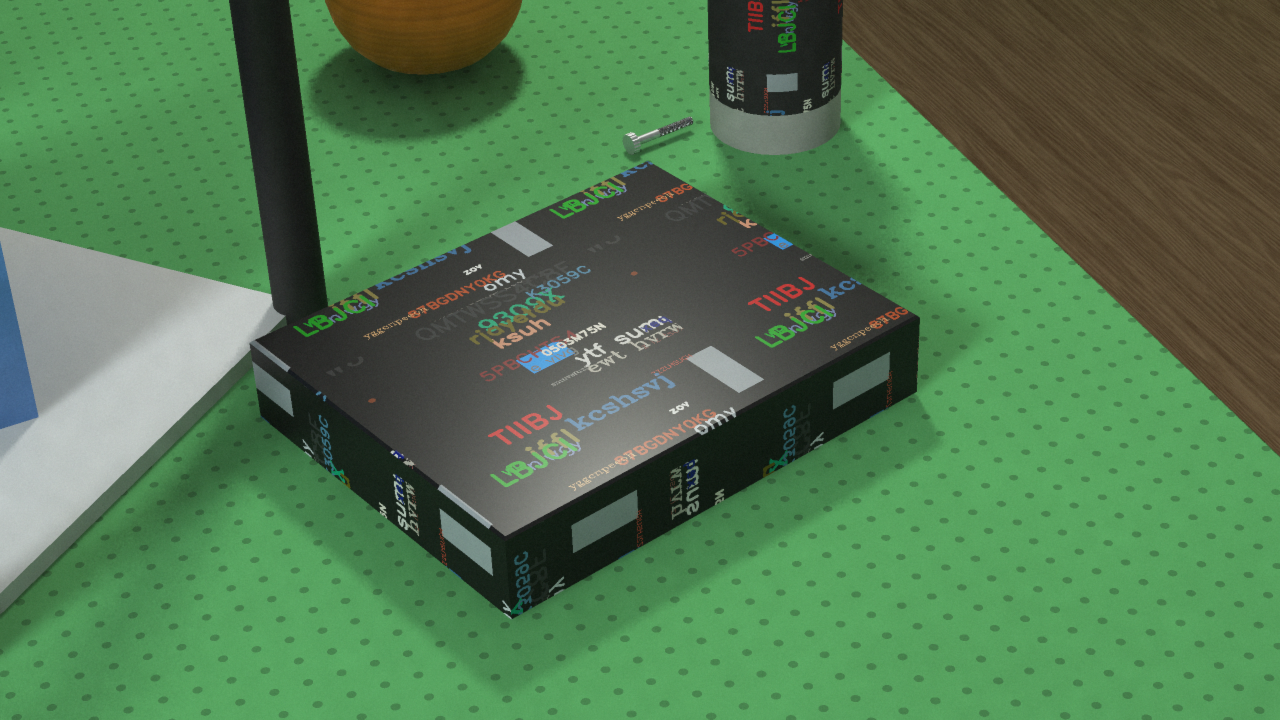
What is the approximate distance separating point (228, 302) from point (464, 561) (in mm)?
152

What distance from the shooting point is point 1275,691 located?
589 millimetres

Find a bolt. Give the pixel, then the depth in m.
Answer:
(636,141), 0.808 m

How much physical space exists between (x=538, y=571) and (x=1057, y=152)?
1460mm

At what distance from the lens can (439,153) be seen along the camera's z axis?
2.680 feet

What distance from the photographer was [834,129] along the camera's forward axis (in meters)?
0.817

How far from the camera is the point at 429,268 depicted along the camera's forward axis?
707 millimetres

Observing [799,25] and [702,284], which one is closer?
[702,284]

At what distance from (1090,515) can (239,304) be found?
26.5cm

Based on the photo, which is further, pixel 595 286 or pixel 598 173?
pixel 598 173

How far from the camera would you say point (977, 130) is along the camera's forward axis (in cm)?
204.5

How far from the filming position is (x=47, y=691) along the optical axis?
0.604 metres

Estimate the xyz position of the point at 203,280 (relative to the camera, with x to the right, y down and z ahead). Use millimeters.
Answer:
(-135, -25, 746)

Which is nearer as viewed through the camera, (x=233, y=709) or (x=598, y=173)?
(x=233, y=709)

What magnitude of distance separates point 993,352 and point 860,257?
0.064m

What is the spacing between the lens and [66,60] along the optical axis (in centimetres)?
88.1

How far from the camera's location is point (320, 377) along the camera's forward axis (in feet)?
2.177

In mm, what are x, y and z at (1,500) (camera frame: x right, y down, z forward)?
(-175, 38, 658)
